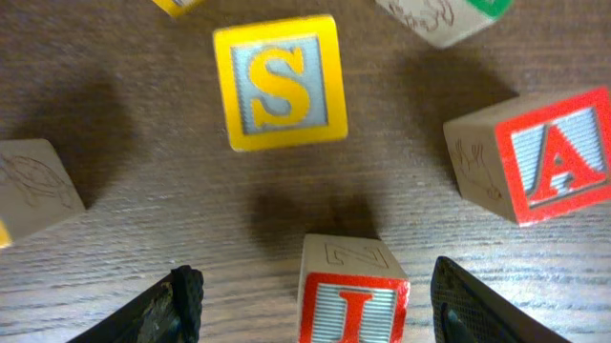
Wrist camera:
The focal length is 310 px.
Prompt: vertical offset, wrist-cam image, gripper line to the yellow-faced cube at (279, 63)
Give it in inches.
Response: 2.5 inches up

Prompt: does the gripper need to shift left to line up with the wooden cube at (353, 282)
True or false?
Response: false

Prompt: How far ahead of your fingertips is the yellow-faced cube at (279, 63), counting only the way the gripper faces in inches?
Response: 0.5 inches

